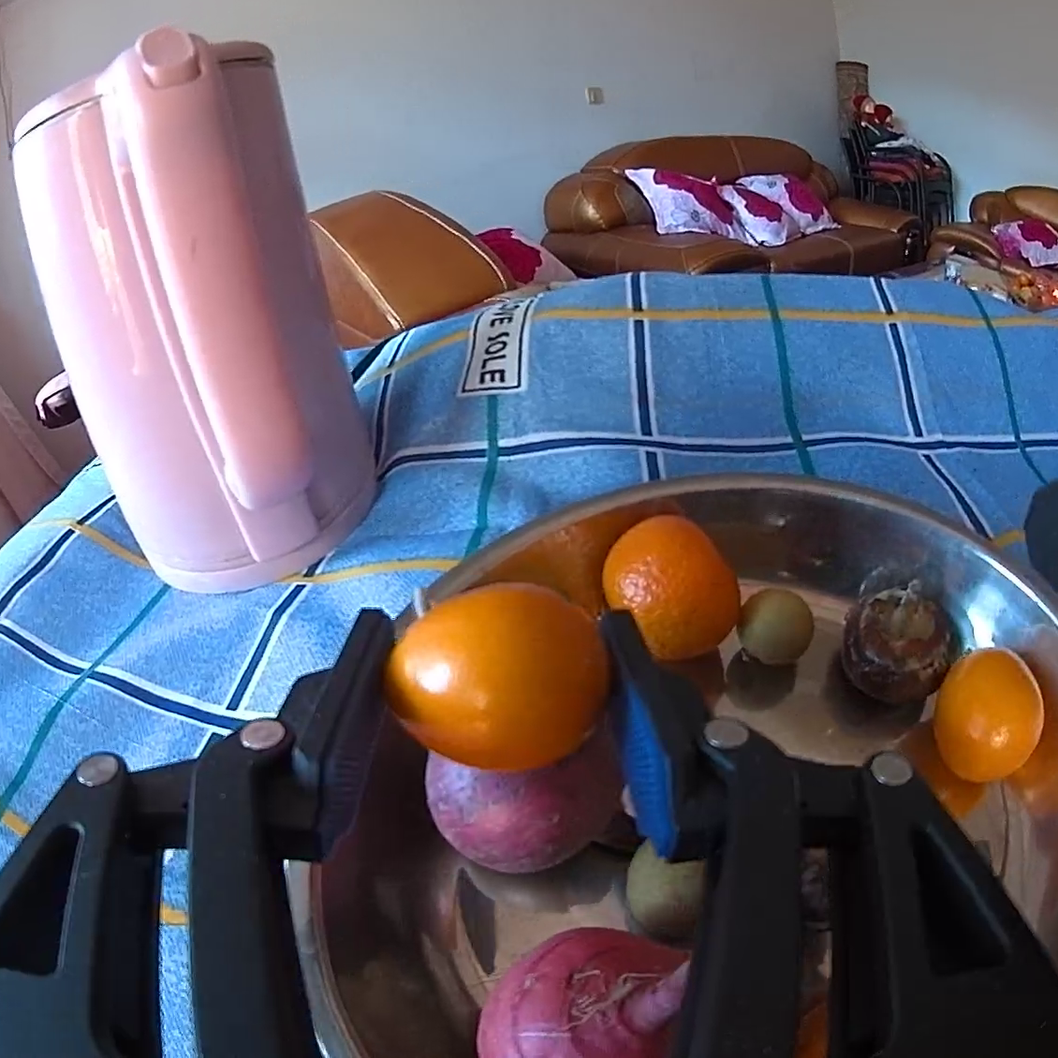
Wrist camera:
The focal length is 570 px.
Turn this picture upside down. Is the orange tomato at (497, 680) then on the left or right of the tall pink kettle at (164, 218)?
Left
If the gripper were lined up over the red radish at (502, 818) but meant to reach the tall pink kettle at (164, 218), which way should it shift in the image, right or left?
Left
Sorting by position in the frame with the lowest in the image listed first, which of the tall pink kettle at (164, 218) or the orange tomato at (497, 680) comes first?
The orange tomato
